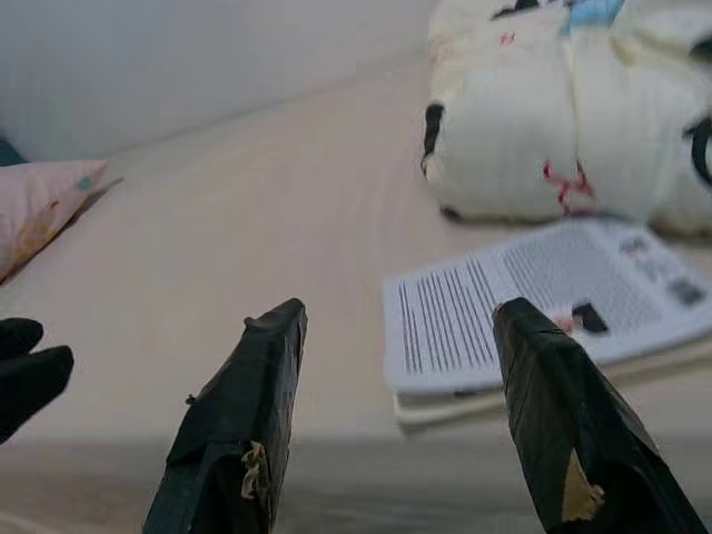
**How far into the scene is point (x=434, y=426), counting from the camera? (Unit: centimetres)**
around 27.7 centimetres

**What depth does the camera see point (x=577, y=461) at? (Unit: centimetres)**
around 6.5 centimetres

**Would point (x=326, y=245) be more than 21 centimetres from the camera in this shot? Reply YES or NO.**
YES

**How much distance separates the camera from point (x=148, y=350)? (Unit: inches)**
around 17.8 inches

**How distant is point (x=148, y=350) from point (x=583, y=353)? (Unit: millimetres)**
around 455 millimetres

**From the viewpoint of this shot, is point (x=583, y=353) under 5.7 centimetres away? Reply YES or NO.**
NO

